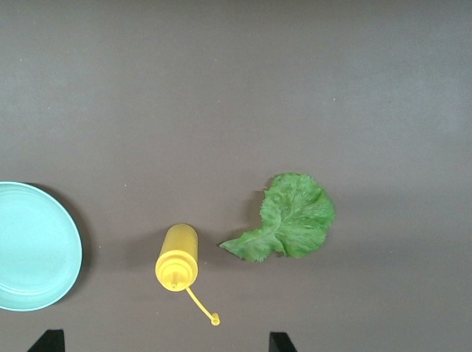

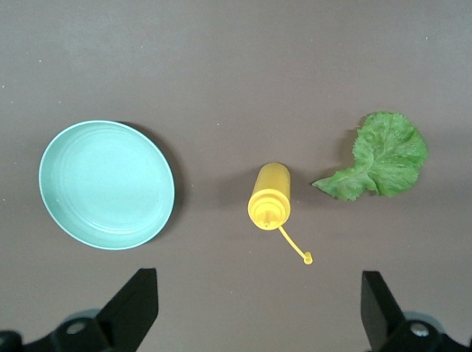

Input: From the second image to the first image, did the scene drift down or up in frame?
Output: down
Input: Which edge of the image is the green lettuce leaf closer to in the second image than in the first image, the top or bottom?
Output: top
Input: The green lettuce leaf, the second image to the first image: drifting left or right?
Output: left
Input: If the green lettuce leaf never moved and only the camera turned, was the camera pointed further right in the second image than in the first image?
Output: no
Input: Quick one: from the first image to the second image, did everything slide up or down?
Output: up
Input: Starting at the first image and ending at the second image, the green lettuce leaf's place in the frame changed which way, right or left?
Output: right
